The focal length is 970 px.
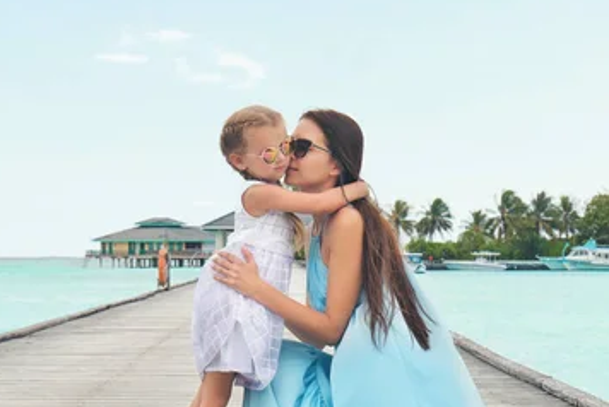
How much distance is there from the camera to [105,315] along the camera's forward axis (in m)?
14.7

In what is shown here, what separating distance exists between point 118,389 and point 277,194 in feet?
12.9

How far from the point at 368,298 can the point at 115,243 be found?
245ft

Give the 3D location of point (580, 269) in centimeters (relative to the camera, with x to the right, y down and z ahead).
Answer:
(2063, 493, 7235)

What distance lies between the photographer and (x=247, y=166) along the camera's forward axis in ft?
9.24

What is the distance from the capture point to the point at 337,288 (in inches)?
109

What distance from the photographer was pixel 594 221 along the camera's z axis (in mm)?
76849

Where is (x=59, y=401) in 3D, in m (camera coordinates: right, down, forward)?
(-1.44, 1.16, 5.67)

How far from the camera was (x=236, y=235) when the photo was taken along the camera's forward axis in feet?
9.45

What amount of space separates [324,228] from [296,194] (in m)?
0.17

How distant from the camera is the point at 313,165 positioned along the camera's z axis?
112 inches

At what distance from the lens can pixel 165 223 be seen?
73.2 metres

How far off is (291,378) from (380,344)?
0.29 metres

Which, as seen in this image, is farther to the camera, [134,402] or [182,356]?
[182,356]

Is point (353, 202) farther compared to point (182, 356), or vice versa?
point (182, 356)

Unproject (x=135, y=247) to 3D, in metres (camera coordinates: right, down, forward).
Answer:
(-13.10, 3.40, 75.34)

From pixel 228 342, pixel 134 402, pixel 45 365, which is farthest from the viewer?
pixel 45 365

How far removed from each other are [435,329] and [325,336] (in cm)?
32

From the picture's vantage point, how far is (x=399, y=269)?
2818 mm

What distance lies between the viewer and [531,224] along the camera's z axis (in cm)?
7908

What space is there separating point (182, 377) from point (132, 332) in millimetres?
4469

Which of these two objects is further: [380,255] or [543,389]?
[543,389]

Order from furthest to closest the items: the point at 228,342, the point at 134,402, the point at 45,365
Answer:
the point at 45,365 → the point at 134,402 → the point at 228,342
